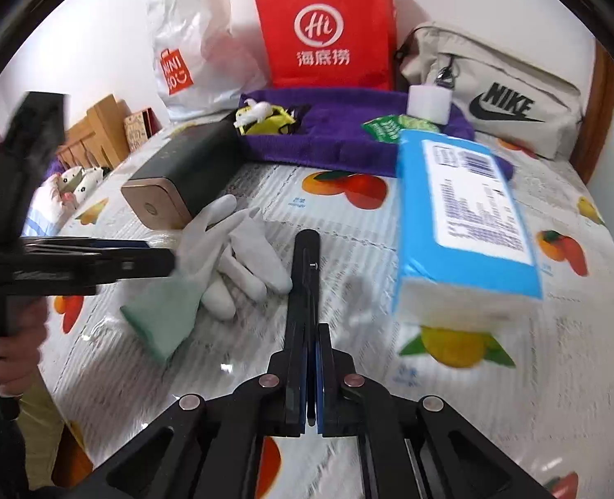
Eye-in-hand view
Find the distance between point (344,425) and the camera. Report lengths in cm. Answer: Close to 6.2cm.
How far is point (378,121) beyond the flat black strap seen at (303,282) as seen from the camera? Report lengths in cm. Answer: 12.5cm behind.
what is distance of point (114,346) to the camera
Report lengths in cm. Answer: I'd say 15.6cm.
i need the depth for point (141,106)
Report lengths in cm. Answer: 66.6cm or so.
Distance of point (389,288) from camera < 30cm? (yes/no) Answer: yes
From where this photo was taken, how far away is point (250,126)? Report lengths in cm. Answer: I'd estimate 28.4cm.
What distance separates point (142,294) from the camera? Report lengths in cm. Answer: Depth: 16.7cm.
